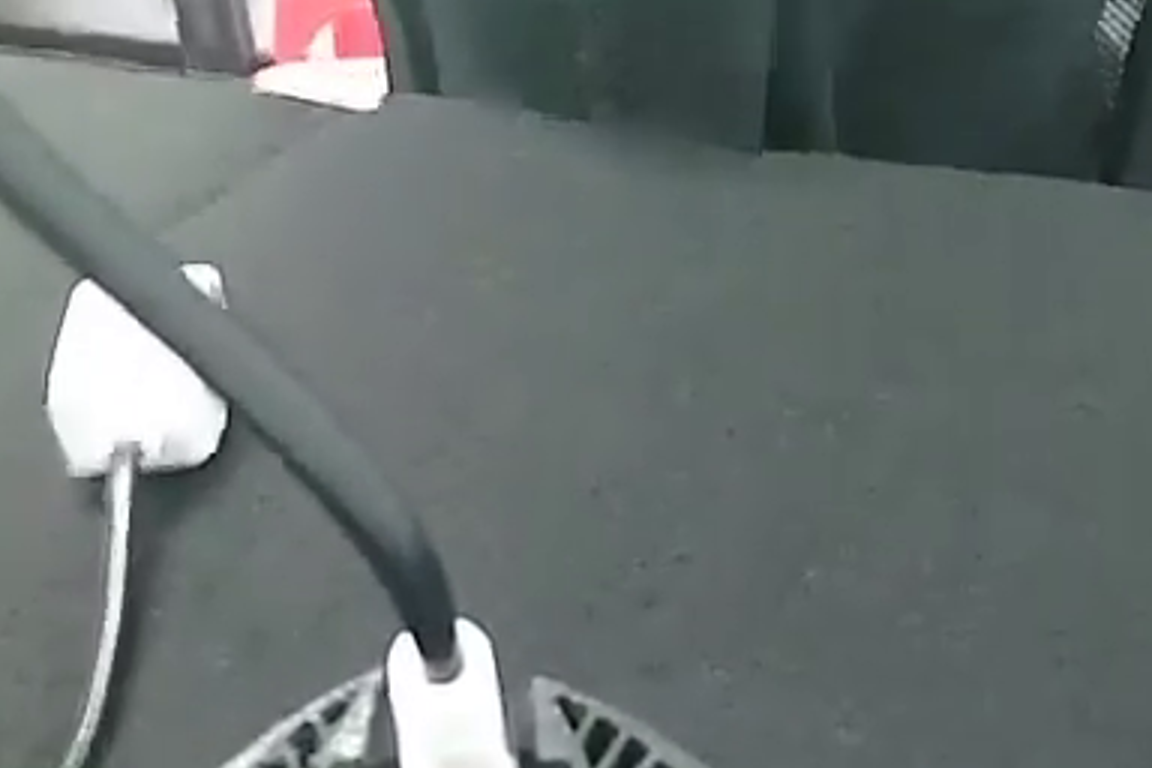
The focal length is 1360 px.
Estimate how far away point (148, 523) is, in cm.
24.8
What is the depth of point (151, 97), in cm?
42.3
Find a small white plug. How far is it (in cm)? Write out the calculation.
Pixel: (121, 391)
Edges: (54, 350), (183, 467)
Size in the image = √((183 - 54)² + (467 - 350)²) = 174 px
Real size ≈ 3.1 cm
Distance = focal length × real size / size in the image = 1360 × 3.1 / 174 = 24.2 cm
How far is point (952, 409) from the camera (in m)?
0.269
